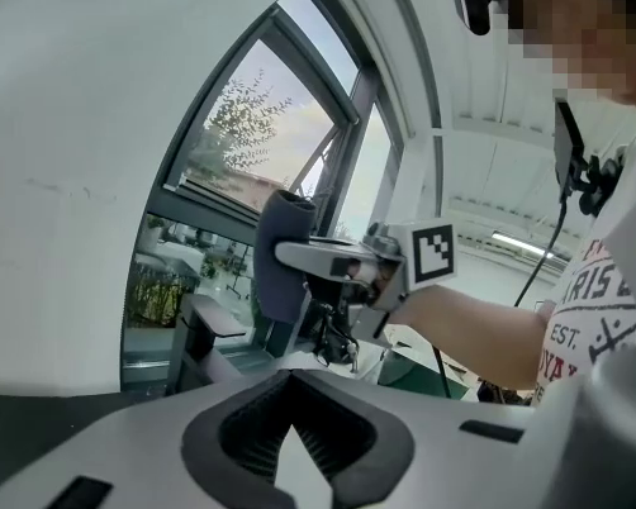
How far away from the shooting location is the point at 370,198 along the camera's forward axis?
174.2cm

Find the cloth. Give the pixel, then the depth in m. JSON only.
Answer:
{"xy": [279, 289], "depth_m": 0.212}

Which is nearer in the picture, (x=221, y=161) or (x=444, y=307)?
(x=444, y=307)

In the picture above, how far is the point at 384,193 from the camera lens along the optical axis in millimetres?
2026

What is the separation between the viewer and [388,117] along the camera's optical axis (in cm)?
157.7

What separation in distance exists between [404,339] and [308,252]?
4.241 meters

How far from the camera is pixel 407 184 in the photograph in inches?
67.49

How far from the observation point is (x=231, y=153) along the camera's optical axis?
1.984ft

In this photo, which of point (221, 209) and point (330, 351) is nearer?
point (221, 209)

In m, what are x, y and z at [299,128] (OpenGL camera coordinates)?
(-0.072, 0.607, -0.845)

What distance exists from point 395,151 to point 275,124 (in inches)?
71.09

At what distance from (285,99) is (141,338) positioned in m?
1.169

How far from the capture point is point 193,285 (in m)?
0.625

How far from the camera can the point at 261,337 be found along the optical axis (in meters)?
1.017

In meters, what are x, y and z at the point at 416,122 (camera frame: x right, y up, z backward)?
(0.960, 1.267, -1.605)

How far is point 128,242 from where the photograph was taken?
17.3cm

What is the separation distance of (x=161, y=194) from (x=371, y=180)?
165.6cm

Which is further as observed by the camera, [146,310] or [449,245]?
[146,310]
